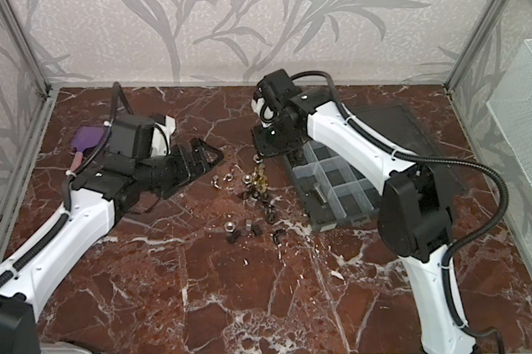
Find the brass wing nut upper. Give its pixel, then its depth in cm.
(262, 182), 102.4 cm
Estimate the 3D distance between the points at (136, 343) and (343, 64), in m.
0.89
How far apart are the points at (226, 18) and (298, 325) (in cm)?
73.8
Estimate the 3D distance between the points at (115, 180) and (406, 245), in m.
0.41
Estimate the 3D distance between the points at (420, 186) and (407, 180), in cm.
8.4
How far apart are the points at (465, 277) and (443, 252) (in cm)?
36.2
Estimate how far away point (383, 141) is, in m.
0.63
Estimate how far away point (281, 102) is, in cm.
78.5
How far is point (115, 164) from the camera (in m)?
0.65
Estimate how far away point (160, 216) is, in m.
0.97
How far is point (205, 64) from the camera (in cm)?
123.0
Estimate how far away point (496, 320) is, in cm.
83.7
